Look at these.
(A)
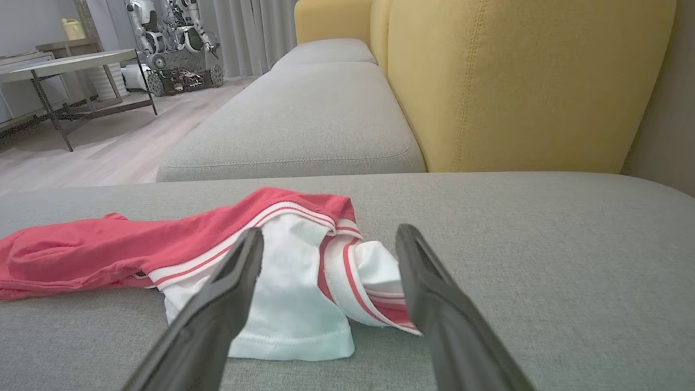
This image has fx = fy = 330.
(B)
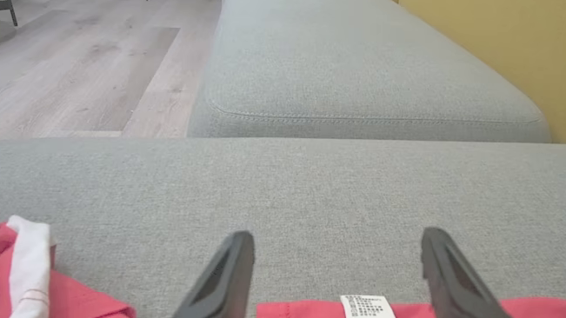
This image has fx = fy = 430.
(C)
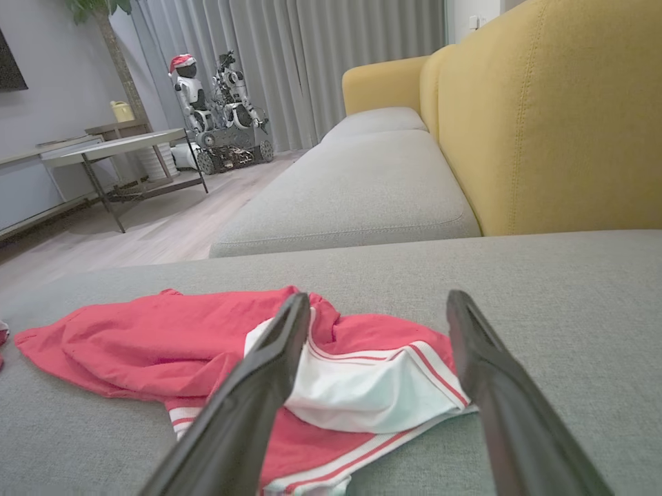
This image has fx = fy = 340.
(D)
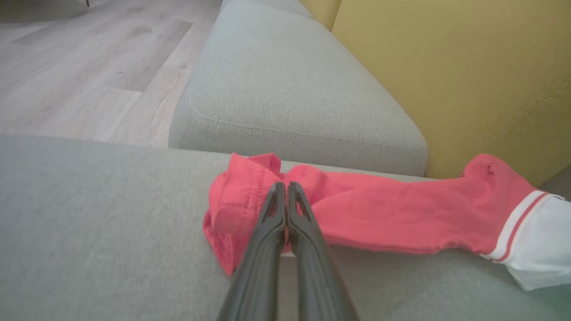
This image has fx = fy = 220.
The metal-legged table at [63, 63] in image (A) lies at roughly 1.713m from the camera.
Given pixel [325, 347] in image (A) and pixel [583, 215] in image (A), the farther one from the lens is pixel [583, 215] in image (A).
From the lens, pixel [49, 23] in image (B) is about 2.290m away.
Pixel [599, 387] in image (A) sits 0.196m from the camera.
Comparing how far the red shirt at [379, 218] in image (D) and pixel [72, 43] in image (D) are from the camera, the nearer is the red shirt at [379, 218] in image (D).
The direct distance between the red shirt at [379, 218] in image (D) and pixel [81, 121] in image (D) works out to 0.986m.
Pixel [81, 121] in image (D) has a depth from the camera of 0.730m.
